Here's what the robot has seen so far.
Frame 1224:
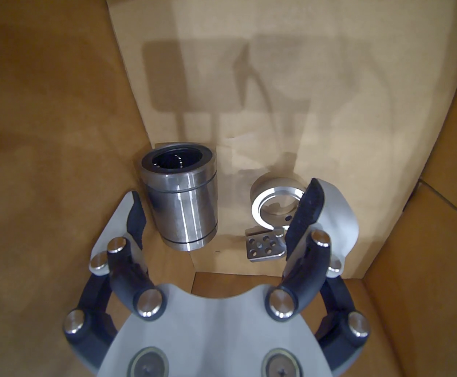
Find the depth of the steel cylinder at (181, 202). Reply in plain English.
The z-distance from the camera to the steel cylinder at (181, 202) is 10.5 centimetres.
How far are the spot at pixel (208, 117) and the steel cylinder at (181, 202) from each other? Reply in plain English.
A straight line from the spot at pixel (208, 117) to the steel cylinder at (181, 202) would be 6.5 centimetres long.
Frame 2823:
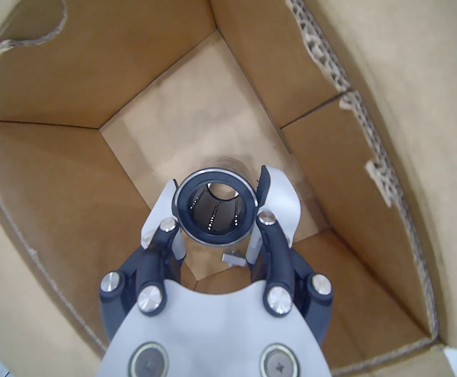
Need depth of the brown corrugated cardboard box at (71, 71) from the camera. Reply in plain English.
The distance between the lens and the brown corrugated cardboard box at (71, 71) is 14.5 centimetres.
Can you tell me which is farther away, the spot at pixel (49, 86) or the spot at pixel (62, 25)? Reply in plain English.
For the spot at pixel (49, 86) versus the spot at pixel (62, 25), the deeper object is the spot at pixel (49, 86).
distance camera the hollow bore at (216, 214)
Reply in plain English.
From the lens, the hollow bore at (216, 214) is about 12.3 centimetres away.
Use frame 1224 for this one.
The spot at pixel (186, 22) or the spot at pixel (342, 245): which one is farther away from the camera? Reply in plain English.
Of the spot at pixel (186, 22) and the spot at pixel (342, 245), the camera is farther from the spot at pixel (186, 22).
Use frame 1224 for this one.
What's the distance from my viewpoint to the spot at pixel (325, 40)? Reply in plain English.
By my estimate, the spot at pixel (325, 40) is 9.2 centimetres from the camera.
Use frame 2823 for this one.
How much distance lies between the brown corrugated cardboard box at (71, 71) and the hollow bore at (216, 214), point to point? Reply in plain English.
The distance separating the brown corrugated cardboard box at (71, 71) and the hollow bore at (216, 214) is roughly 18.4 centimetres.
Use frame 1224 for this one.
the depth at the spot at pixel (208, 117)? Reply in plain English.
The scene depth at the spot at pixel (208, 117) is 12.5 centimetres.
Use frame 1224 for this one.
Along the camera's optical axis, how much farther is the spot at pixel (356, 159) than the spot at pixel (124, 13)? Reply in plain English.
Compared with the spot at pixel (124, 13), the spot at pixel (356, 159) is farther from the lens by 3.9 centimetres.
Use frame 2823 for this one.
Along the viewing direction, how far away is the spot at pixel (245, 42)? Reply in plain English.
In camera coordinates, the spot at pixel (245, 42) has a depth of 13.6 centimetres.
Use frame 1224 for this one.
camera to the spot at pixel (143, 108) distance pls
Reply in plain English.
The spot at pixel (143, 108) has a depth from the camera of 12.4 centimetres.
